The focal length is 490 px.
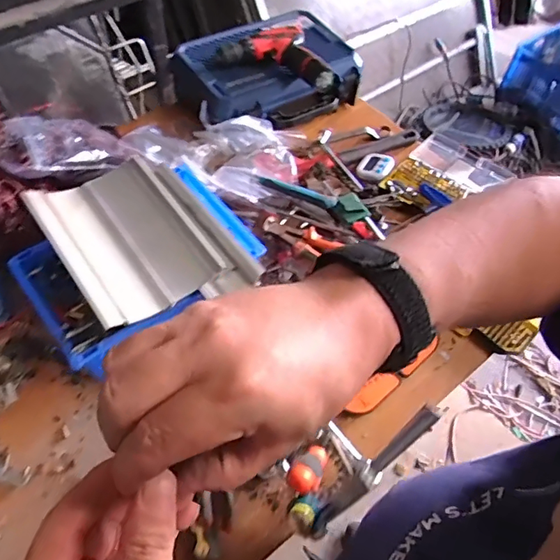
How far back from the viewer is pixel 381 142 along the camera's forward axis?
0.959 m

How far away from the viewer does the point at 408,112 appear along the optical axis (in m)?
1.850

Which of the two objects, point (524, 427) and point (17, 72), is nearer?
point (17, 72)

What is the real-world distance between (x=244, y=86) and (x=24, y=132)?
383 millimetres

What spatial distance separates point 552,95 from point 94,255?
69.56 inches

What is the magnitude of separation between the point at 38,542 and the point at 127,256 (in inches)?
19.66

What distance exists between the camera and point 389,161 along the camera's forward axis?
90.9cm

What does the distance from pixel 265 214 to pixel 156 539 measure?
0.684m

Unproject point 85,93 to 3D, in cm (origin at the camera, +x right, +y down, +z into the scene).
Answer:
(-48.4, -46.3, 120.8)

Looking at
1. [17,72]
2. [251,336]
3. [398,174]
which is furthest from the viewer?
[17,72]

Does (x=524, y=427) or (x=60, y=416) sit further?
(x=524, y=427)

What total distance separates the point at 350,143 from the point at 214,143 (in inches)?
10.44

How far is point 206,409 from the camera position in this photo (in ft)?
0.576

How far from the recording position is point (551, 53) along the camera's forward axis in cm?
178.3

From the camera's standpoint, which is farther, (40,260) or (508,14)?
(508,14)

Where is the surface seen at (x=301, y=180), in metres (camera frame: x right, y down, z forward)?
(0.040, -0.180, 0.879)

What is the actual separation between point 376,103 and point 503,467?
159.7cm

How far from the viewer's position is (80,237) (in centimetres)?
67.0

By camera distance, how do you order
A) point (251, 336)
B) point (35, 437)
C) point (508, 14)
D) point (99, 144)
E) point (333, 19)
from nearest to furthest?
1. point (251, 336)
2. point (35, 437)
3. point (99, 144)
4. point (333, 19)
5. point (508, 14)

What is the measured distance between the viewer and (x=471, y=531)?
0.330 metres

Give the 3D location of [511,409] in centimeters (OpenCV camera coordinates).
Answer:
(65.4, 36.7, 137.1)

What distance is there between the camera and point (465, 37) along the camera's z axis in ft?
6.313

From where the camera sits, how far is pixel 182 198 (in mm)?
717
